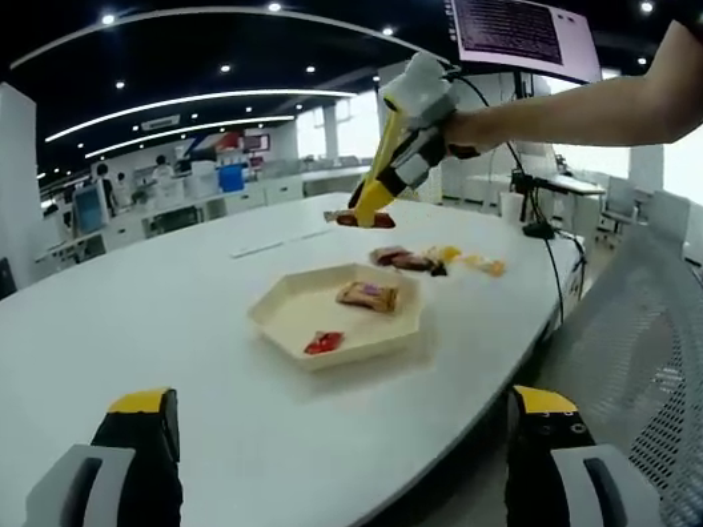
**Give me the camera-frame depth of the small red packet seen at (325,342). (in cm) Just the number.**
29.5

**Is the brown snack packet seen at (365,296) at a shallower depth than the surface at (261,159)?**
yes

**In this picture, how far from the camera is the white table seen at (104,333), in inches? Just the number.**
12.6

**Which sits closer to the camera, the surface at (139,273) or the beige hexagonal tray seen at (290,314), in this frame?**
beige hexagonal tray seen at (290,314)

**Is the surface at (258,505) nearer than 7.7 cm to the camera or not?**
no

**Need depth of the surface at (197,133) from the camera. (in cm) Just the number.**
513.3

